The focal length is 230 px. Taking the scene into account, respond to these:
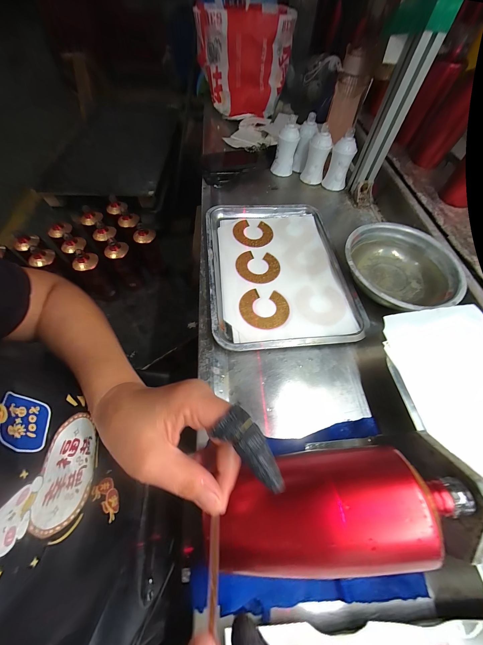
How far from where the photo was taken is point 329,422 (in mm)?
316

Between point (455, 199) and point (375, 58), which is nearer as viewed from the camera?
point (375, 58)

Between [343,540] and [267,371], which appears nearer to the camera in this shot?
[343,540]

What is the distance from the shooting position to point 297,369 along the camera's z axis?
1.159ft

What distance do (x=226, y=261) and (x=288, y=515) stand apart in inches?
15.01

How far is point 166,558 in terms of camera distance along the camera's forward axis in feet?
0.907

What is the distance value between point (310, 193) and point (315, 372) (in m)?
0.498

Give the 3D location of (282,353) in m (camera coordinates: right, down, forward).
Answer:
(0.065, 0.048, 0.362)

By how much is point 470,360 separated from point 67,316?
20.99 inches

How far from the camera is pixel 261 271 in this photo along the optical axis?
0.442 meters

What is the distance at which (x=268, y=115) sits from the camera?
83.9 centimetres

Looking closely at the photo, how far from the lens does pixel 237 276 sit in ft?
1.416

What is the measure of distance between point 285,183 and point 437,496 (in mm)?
696

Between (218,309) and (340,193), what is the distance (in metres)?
0.492

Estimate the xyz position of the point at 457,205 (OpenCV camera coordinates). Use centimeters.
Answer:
(52.0, -28.1, 55.7)

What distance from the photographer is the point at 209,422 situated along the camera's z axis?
0.158 meters

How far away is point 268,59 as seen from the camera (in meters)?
0.725

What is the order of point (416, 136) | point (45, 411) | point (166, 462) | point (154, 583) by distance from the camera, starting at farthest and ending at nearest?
point (416, 136)
point (154, 583)
point (45, 411)
point (166, 462)

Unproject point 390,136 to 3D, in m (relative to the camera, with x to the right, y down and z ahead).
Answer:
(0.316, -0.396, 0.492)

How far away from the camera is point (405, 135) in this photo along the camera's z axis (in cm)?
69.0

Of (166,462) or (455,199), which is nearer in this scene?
(166,462)

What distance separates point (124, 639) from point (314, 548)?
229 mm

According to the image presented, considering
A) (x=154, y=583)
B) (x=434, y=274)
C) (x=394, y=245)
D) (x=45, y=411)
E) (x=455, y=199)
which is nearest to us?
(x=45, y=411)
